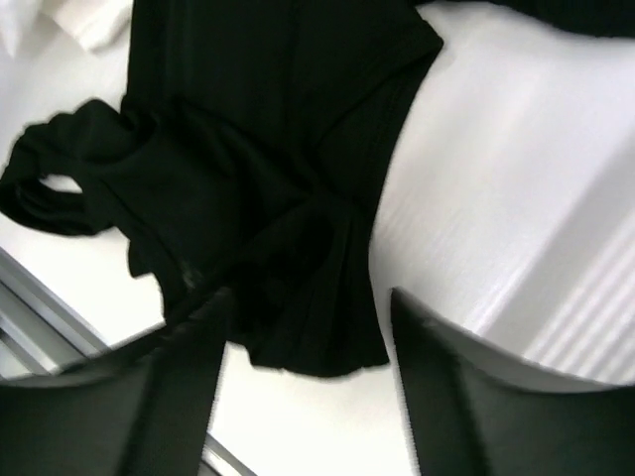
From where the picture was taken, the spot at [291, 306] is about 7.7 in away.
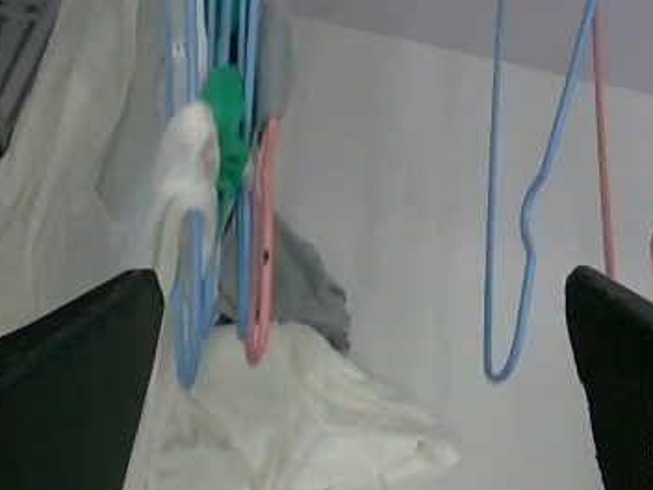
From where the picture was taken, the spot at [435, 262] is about 26.5 in away.
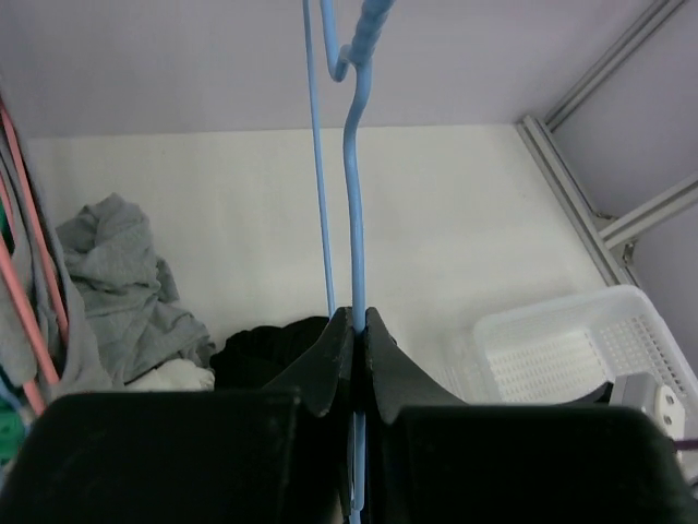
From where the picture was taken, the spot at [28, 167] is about 11.3 in away.
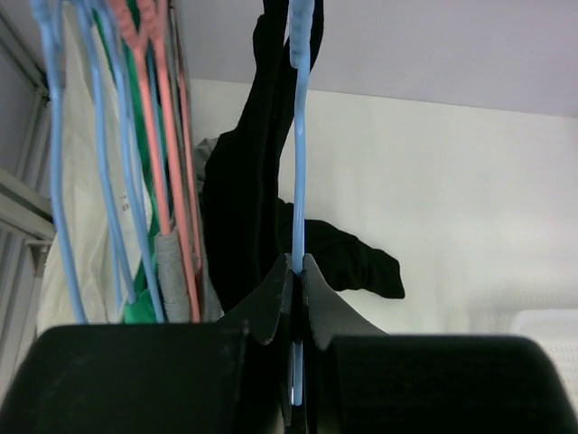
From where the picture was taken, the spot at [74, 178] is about 14.3 in away.
